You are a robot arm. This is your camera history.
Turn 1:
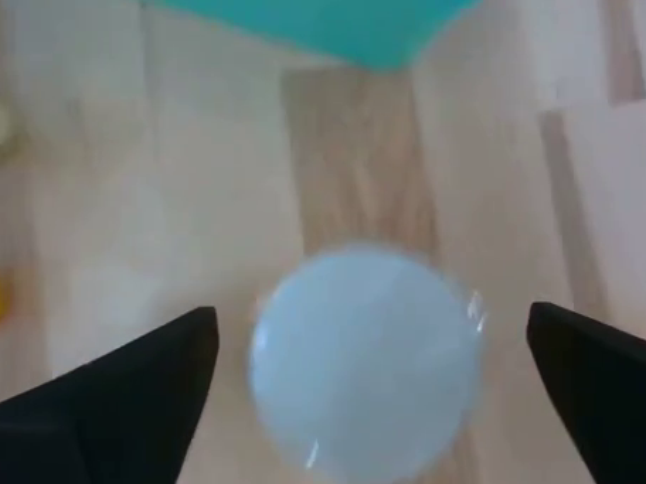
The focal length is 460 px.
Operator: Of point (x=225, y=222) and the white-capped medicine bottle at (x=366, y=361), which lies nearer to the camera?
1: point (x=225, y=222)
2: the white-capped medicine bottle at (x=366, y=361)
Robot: 2
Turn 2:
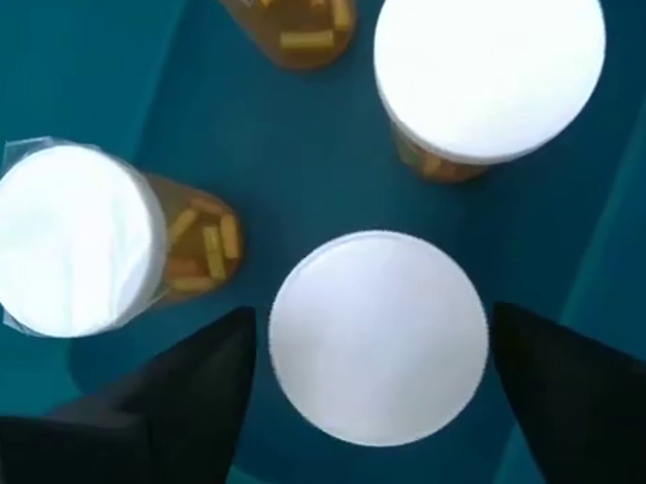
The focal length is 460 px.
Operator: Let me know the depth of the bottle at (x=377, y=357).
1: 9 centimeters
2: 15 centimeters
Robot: 1
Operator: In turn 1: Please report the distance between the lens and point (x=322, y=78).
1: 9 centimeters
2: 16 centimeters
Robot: 2
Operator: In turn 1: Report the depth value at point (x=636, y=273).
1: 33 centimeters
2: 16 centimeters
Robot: 2
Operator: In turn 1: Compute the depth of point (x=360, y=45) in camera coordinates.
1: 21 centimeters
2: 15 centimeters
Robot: 2
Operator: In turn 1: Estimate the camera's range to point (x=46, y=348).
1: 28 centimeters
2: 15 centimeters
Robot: 2
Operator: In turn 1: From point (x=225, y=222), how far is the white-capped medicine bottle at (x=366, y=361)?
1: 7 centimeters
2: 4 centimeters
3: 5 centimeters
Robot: 1
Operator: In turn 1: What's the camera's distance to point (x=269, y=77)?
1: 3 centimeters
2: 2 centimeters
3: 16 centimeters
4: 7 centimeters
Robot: 3
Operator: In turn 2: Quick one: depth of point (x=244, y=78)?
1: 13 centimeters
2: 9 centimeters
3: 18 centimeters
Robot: 3
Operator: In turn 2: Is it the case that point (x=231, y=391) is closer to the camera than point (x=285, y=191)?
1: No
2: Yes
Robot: 2
